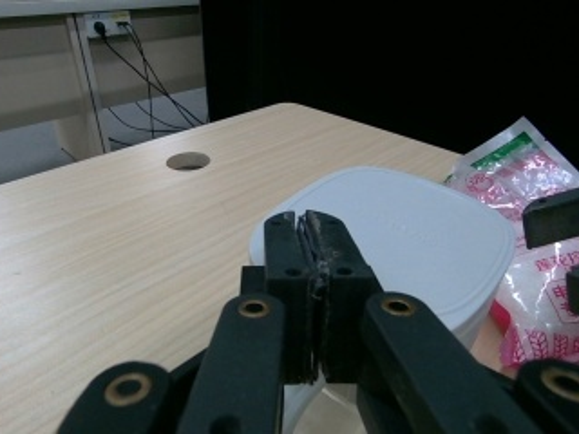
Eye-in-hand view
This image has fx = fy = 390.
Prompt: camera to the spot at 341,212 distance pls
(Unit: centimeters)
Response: ~13.8 centimeters.

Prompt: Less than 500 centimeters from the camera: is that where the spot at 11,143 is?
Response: Yes.

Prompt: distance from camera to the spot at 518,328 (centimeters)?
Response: ~22.2 centimeters.

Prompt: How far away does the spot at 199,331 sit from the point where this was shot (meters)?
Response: ~0.239 meters.

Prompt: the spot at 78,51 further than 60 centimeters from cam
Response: Yes.

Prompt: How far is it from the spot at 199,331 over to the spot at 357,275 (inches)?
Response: ~7.3 inches.

